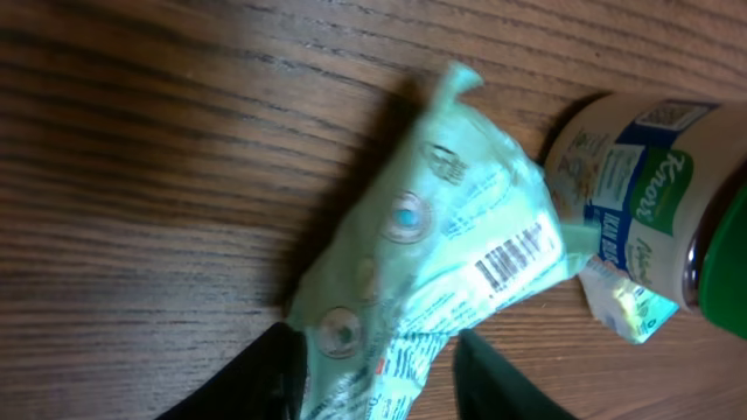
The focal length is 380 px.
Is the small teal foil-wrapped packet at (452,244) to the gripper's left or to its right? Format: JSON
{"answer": "right"}

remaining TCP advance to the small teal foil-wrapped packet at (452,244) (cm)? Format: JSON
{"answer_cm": 1.4}

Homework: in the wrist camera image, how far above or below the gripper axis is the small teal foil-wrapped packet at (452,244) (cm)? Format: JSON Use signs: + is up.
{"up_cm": 2.1}

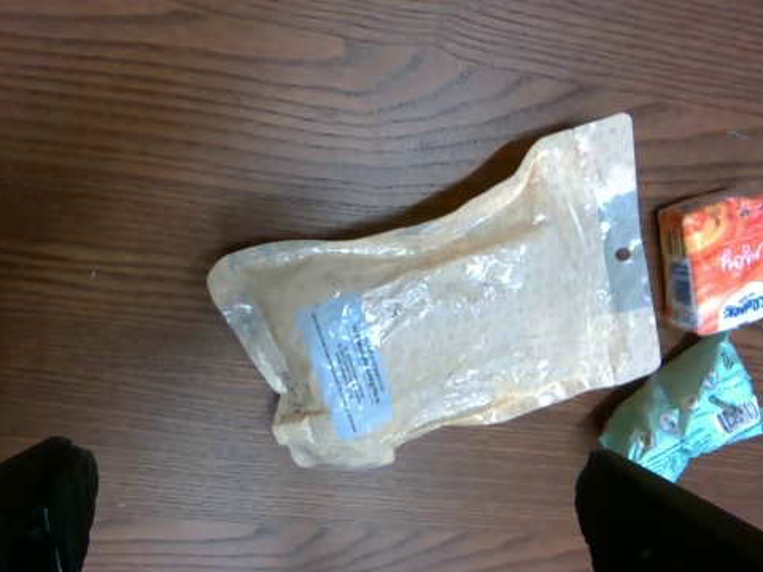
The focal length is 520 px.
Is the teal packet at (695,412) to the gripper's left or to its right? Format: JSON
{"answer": "right"}

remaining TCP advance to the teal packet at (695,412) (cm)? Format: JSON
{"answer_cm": 16.5}

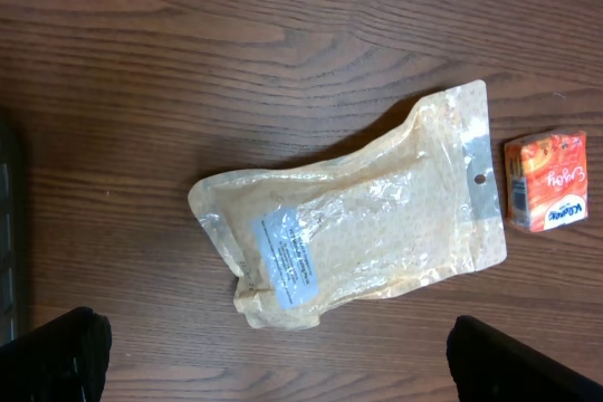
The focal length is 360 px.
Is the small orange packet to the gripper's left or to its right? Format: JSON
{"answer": "right"}

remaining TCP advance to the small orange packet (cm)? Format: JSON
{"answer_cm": 19.7}

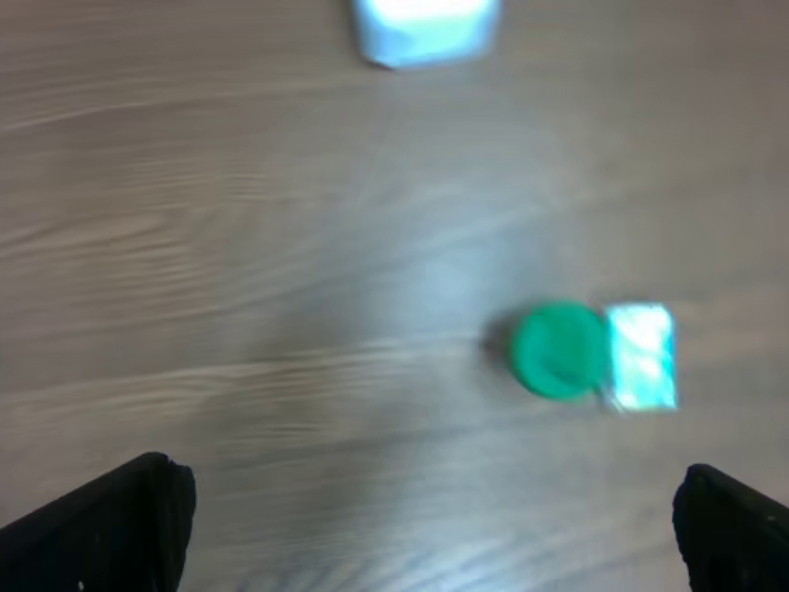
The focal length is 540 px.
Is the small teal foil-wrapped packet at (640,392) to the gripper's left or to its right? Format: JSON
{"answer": "right"}

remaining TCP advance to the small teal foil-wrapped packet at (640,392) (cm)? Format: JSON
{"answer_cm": 26.7}

